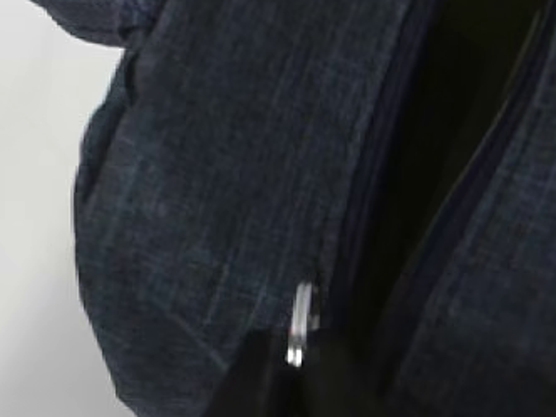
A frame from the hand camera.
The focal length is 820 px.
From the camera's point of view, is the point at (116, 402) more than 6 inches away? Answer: Yes
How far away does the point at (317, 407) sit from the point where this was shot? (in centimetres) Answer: The point at (317, 407) sits about 9.4 centimetres away.
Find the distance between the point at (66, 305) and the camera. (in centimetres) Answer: 36.0 centimetres, roughly.
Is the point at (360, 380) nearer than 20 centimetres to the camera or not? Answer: Yes
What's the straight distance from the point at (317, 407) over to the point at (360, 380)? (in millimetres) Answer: Close to 8 millimetres.
